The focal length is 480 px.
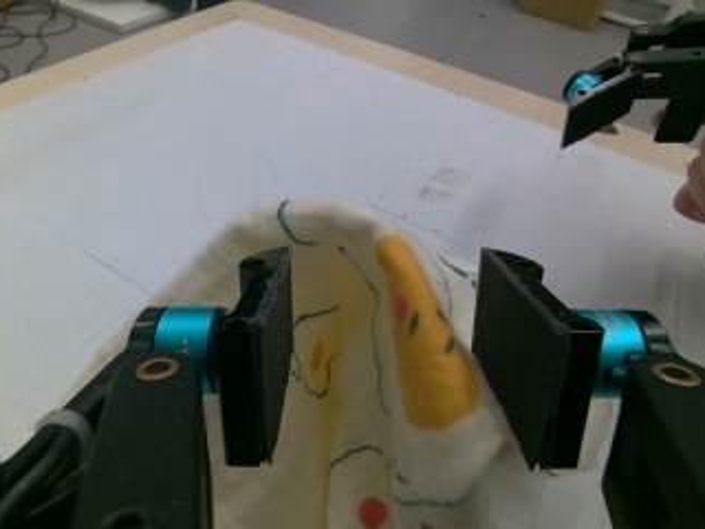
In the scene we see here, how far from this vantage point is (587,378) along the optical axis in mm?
70

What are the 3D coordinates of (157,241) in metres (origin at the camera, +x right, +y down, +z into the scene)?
(-0.110, -0.013, 0.266)

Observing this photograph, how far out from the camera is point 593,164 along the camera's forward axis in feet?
1.28

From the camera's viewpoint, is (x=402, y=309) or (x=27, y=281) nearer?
(x=402, y=309)

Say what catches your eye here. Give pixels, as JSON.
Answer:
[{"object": "cloth", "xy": [358, 274]}]

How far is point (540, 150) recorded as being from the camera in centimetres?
39.5

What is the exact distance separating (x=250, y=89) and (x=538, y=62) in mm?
2259

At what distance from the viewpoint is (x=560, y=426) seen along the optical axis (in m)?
0.07

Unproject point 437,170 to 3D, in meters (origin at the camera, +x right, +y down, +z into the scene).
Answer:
(0.062, -0.069, 0.353)

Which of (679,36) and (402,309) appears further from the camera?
(679,36)

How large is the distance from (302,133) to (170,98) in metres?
0.11

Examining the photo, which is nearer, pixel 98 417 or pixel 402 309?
pixel 98 417

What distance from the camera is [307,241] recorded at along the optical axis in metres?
0.12

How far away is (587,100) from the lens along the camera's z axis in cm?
22.4

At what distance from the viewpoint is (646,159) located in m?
0.41

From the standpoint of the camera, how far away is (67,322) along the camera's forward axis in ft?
0.73

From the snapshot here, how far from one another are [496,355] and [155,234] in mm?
229

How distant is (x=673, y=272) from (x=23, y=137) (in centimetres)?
43.8
